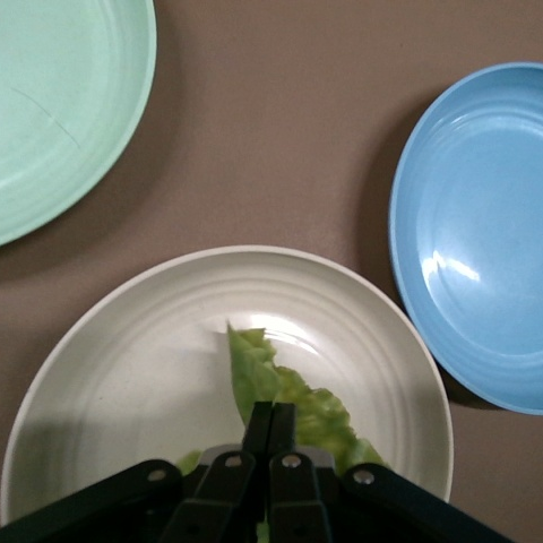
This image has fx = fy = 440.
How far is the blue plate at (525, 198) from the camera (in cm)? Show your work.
True size ≈ 19.3 cm
Edge pixels: (524, 63), (524, 412)
Size in pixels = 412 − 63 = 349 px
Distance from the camera = focal length × true size / size in pixels = 440 × 19.3 / 349 = 24.3 cm
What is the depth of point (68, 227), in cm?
19.8
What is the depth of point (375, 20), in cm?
24.9
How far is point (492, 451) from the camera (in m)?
0.254
